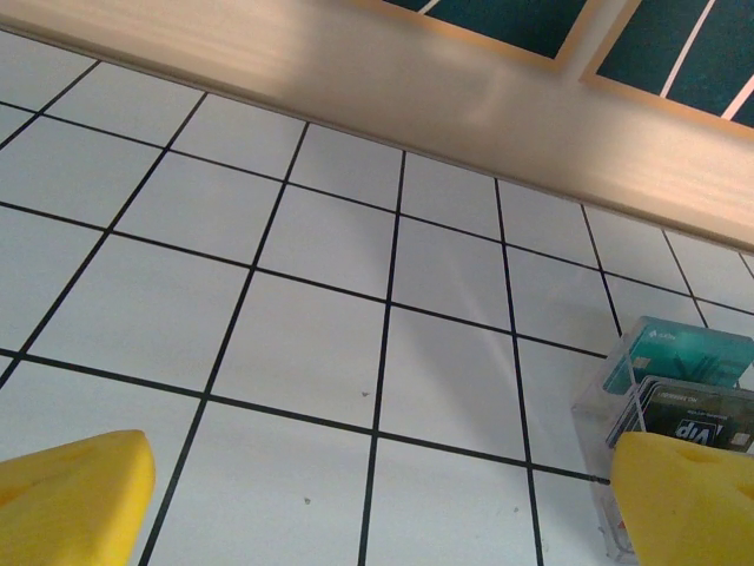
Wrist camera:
> Should the gripper move right or left so that it ends up farther from the dark card seen at (x=694, y=416)? Answer in JSON.
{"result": "left"}
> Answer right or left: which side of the teal card seen at (x=676, y=351) is the gripper on in the image? Answer in JSON.
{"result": "left"}
> fingertips short of the teal card seen at (x=676, y=351) after moving the gripper 100 millimetres forward? Answer in JSON.
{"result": true}
